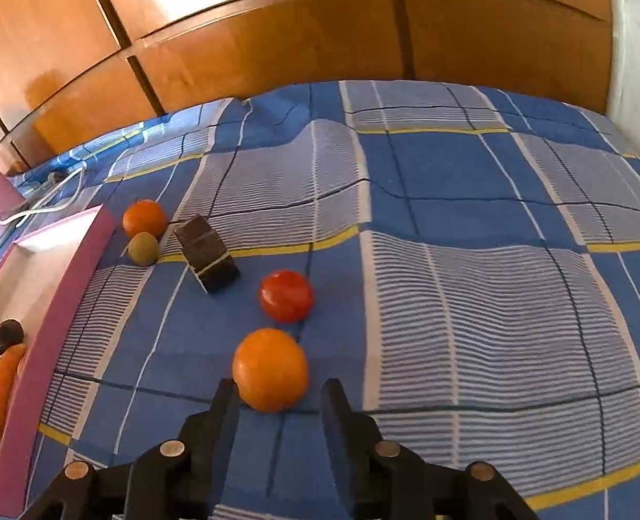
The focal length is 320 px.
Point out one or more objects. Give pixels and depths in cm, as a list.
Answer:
- loose orange (271, 369): 12.7 cm
- red tomato (286, 296): 16.4 cm

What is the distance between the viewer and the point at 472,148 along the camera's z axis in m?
0.26

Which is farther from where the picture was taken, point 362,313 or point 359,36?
point 359,36

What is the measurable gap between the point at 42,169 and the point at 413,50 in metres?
0.71

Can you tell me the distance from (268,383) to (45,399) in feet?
0.60

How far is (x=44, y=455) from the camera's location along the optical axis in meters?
0.12

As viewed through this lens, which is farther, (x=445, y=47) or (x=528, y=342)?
(x=445, y=47)

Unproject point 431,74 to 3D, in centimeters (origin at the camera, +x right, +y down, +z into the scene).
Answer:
(16.7, -26.9, 38.9)

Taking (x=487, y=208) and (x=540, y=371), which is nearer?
(x=540, y=371)

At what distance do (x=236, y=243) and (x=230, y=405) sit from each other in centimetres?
15.2

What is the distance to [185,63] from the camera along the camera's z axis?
38.3cm

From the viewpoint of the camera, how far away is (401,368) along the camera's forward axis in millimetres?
139

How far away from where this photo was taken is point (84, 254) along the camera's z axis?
23.0cm

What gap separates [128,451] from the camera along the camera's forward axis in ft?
0.42

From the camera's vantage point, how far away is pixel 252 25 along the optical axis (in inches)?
13.71

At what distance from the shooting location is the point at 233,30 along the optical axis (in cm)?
35.1

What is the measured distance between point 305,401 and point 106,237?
0.25 metres

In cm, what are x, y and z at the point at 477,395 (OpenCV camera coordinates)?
(7.2, 5.7, 12.2)
